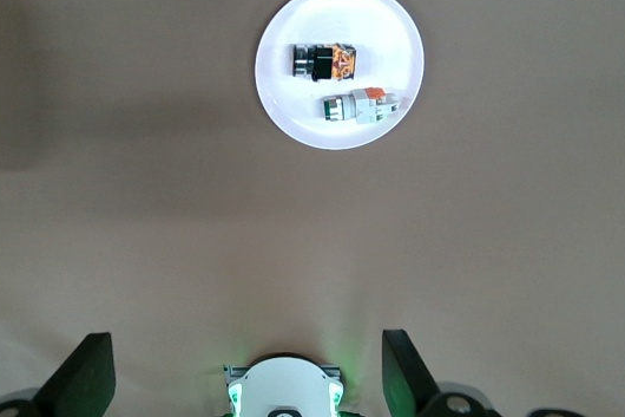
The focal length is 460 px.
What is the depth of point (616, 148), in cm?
55.7
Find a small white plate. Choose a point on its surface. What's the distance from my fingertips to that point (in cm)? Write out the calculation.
Where the fingertips would meet: pixel (247, 339), depth ≈ 16.4 cm
Small white plate: pixel (341, 12), depth ≈ 48.5 cm
Ahead = object depth − fingertip depth = 48.5 − 16.4 = 32.1 cm
Right of the fingertips ≈ 7.9 cm
Down from the fingertips ≈ -23.1 cm
Straight-line distance = √(ahead² + right² + down²) = √(32.1² + 7.9² + (-23.1)²) = 40.3 cm
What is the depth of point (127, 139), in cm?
55.9
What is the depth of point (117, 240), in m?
0.627
